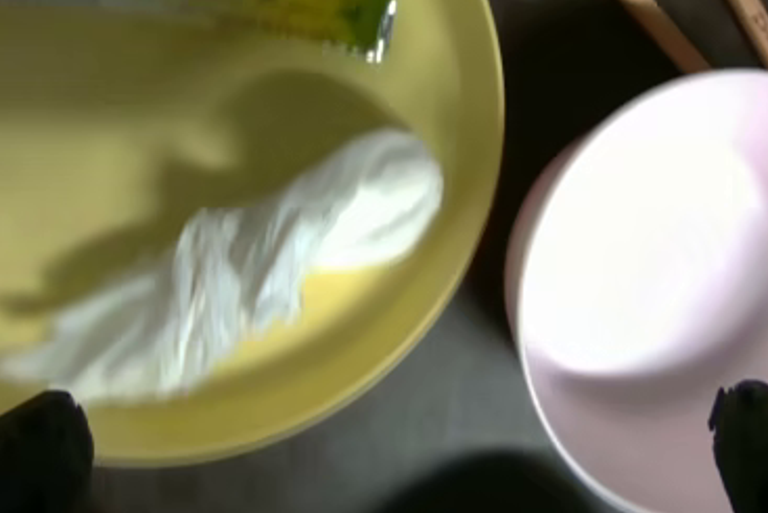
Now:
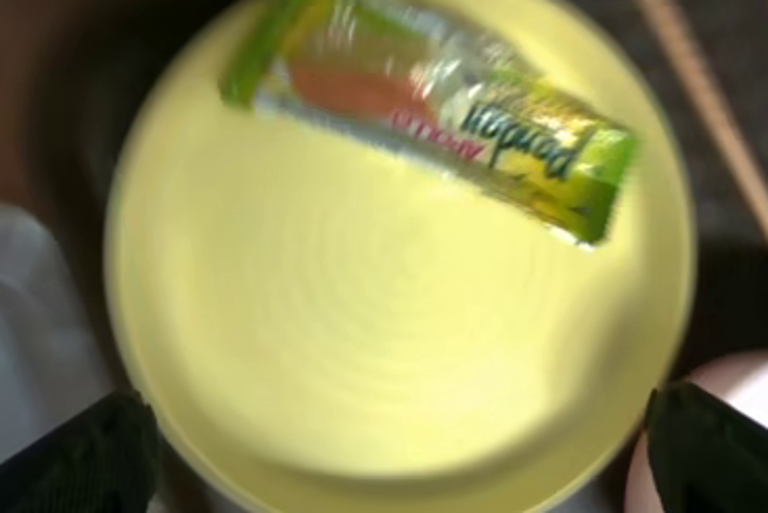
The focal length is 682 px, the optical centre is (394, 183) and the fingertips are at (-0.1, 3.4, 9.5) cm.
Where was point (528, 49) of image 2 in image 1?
out of view
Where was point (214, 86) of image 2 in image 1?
out of view
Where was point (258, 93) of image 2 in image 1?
out of view
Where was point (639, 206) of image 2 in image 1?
out of view
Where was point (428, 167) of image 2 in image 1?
[156, 13]
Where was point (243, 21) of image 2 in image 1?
out of view
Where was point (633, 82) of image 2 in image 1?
out of view
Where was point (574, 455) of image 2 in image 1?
[436, 275]
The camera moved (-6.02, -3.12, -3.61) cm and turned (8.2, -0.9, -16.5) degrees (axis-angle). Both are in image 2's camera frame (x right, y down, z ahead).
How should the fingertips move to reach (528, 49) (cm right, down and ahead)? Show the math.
Match in image 1: out of view, so can't triangulate
Depth by eye ≈ 23.4 cm
Right of the camera = (x - centre x) · depth / focal length = (528 - 394) · 23.4 / 682 = 4.6 cm
Down from the camera = (y - centre y) · depth / focal length = (49 - 183) · 23.4 / 682 = -4.6 cm
Offset = (right, down, depth) - fingertips = (4.6, -4.6, 23.4) - (-0.1, 3.4, 9.5) = (4.7, -8.0, 13.9) cm
Between the fingers? no
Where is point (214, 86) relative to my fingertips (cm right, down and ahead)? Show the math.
Match in image 1: out of view, so can't triangulate
Depth by eye ≈ 21.2 cm
Right of the camera = (x - centre x) · depth / focal length = (214 - 394) · 21.2 / 682 = -5.6 cm
Down from the camera = (y - centre y) · depth / focal length = (86 - 183) · 21.2 / 682 = -3.0 cm
Offset = (right, down, depth) - fingertips = (-5.6, -3.0, 21.2) - (-0.1, 3.4, 9.5) = (-5.5, -6.4, 11.7) cm
Between the fingers? no
